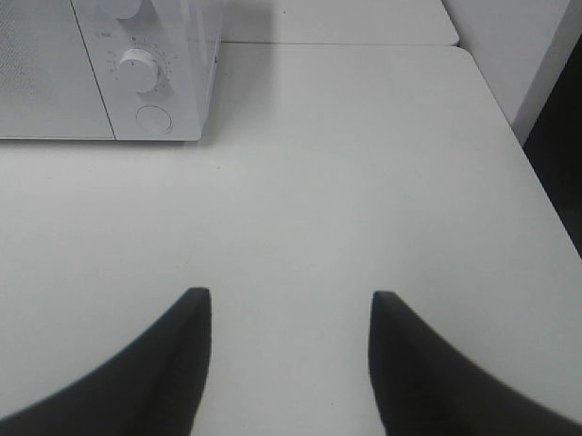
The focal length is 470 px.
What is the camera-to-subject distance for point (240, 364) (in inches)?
14.41

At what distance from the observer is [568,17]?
47.2cm

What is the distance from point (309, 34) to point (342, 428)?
1.744 ft

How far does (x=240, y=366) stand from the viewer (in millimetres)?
365

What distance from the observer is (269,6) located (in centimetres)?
72.6

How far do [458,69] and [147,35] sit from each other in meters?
0.405

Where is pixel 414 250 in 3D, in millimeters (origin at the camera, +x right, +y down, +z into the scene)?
(113, 30, 433)

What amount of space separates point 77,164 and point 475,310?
0.416 metres

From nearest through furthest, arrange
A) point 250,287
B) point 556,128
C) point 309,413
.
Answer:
point 309,413 → point 250,287 → point 556,128

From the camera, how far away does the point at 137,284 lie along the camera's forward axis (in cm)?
41.0

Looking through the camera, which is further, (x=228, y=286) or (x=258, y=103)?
(x=258, y=103)

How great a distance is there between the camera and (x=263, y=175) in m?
0.495

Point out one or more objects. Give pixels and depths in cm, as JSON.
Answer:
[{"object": "round button", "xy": [154, 117], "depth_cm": 48.1}]

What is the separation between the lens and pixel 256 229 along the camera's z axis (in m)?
0.449

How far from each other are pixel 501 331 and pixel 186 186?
318mm

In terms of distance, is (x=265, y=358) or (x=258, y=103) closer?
(x=265, y=358)

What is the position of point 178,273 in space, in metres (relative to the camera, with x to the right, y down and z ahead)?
(-0.099, 0.048, 0.418)

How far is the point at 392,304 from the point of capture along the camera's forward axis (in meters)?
0.110
